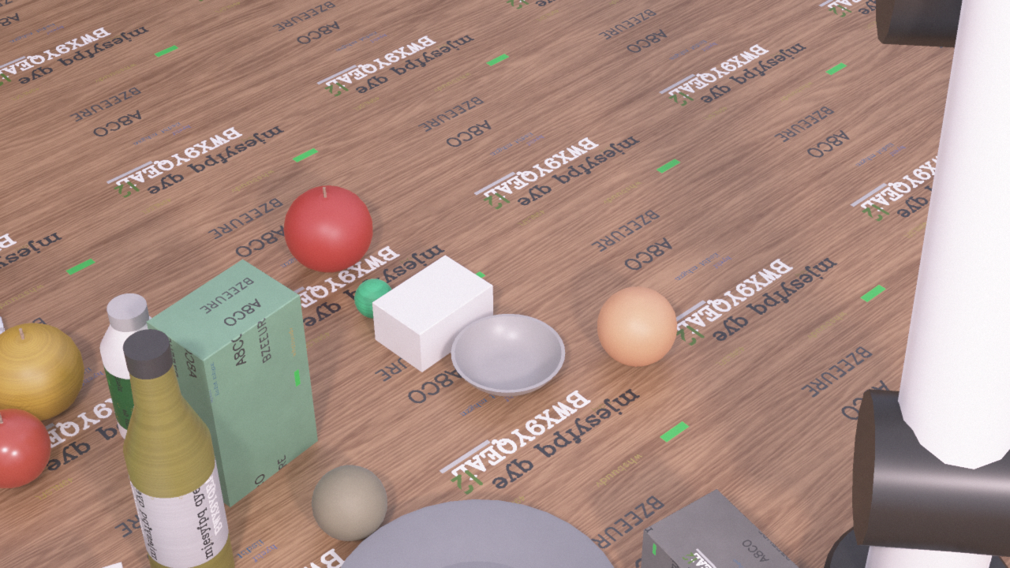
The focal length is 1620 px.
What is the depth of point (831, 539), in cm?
122.3
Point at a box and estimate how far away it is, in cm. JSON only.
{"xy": [244, 373], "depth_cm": 119.0}
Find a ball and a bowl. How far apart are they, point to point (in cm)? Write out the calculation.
Ball: pixel (349, 502), depth ≈ 118.9 cm
Bowl: pixel (507, 354), depth ≈ 137.2 cm
Gap across the image ≈ 15.4 cm
Depth gap = 137.2 − 118.9 = 18.3 cm
Distance = √(gap across the image² + depth gap²) = √(15.4² + 18.3²) = 23.9 cm
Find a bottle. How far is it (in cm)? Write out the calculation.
Position in the image: (172, 464)
Edges: (125, 460), (211, 444)
Span in the image = √((211 − 125)² + (460 − 444)²) = 87 px
Physical span ≈ 5.8 cm
Depth = focal length × physical span / span in the image = 1620 × 5.8 / 87 = 108.0 cm
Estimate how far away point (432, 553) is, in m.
1.21
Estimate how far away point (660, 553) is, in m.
1.13
